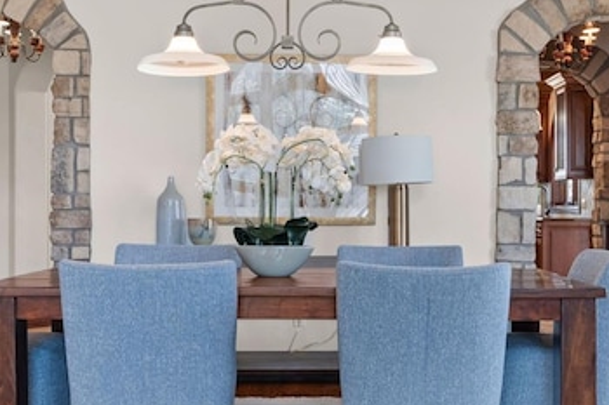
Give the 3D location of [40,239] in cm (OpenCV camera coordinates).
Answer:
(-247, 34, 759)

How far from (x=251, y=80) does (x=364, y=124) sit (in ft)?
2.43

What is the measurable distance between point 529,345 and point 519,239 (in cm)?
206

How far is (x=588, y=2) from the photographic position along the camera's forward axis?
5.04 m

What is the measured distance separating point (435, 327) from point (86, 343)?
41.7 inches

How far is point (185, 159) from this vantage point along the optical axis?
503 cm

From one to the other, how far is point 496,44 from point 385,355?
10.2 feet

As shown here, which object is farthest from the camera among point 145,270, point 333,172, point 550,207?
point 550,207

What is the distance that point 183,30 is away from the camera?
326 cm

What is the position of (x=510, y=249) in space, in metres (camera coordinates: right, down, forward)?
(1.25, 0.29, 5.02)

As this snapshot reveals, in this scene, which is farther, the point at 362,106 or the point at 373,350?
the point at 362,106

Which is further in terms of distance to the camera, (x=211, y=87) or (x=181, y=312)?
(x=211, y=87)

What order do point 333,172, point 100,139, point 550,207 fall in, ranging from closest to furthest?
point 333,172, point 100,139, point 550,207

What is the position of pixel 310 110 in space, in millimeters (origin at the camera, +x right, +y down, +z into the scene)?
(35, -562, 5029)

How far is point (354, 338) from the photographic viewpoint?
8.26ft

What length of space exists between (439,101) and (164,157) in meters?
1.72

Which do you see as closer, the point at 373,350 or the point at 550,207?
the point at 373,350

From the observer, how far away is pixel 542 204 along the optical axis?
9882mm

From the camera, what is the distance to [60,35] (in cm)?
497

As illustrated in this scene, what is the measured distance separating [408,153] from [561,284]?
1.62 metres

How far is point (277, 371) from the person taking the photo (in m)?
4.65

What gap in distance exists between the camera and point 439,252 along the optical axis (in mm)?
3497

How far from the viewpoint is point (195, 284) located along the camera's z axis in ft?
8.01
